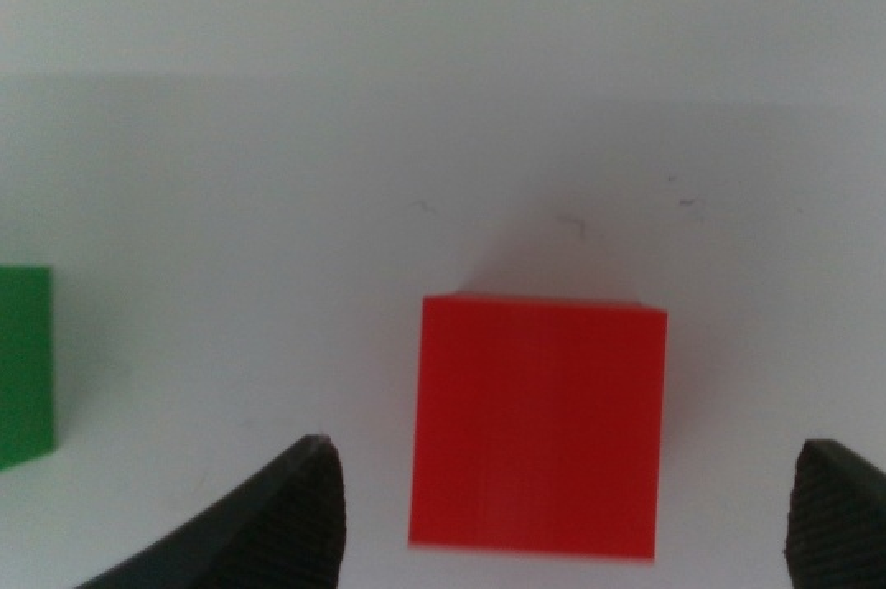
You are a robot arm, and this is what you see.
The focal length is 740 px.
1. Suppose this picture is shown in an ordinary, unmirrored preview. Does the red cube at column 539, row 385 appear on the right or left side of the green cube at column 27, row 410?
Right.
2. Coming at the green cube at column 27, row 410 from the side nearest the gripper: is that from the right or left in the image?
Right.
